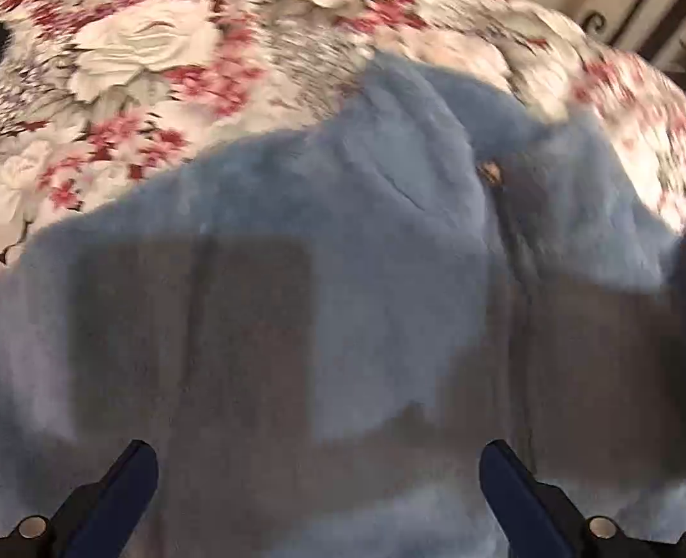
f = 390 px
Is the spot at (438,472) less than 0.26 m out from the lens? Yes
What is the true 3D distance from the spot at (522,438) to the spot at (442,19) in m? Roughly 0.253 m.
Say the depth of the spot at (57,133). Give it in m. It's roughly 0.164 m from the lens.
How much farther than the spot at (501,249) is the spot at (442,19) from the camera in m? The spot at (442,19) is 0.046 m farther back.
